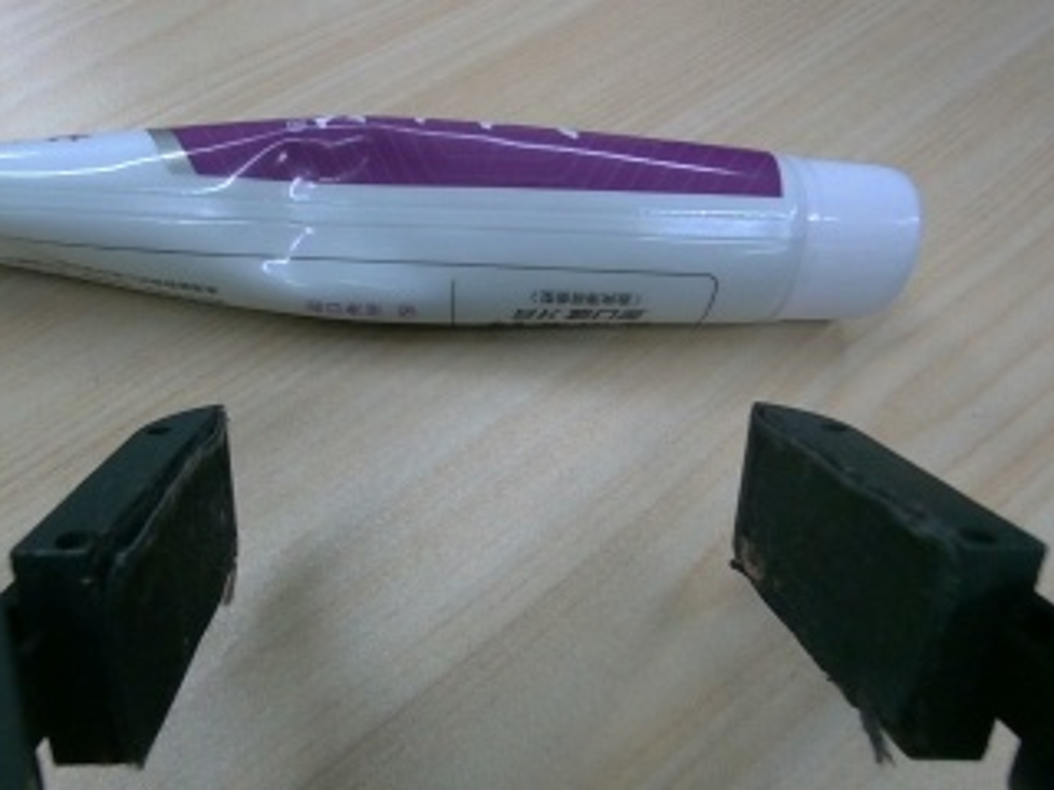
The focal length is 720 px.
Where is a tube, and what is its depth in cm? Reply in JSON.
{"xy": [403, 222], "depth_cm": 12.3}
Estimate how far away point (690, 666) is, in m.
0.110
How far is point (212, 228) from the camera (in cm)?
12.4
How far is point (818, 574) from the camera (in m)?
0.077
